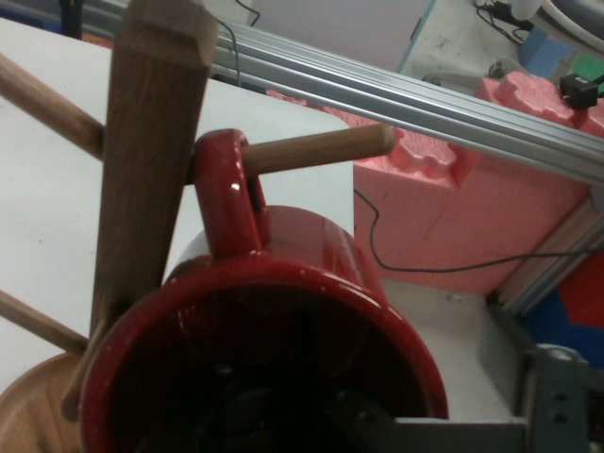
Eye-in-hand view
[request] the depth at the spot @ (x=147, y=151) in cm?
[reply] 14.8 centimetres
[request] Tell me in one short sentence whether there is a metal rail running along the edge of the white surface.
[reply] Yes, a silver metal rail runs along its edge.
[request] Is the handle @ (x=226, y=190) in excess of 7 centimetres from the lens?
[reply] yes
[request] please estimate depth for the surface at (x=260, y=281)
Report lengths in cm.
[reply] 15.0 centimetres
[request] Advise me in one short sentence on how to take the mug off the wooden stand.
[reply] Grip the mug firmly and slide its handle outward along the peg until it clears the tip.
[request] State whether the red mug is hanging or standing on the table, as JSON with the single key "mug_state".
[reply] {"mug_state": "hanging"}
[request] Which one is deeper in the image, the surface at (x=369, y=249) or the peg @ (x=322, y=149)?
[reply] the surface at (x=369, y=249)
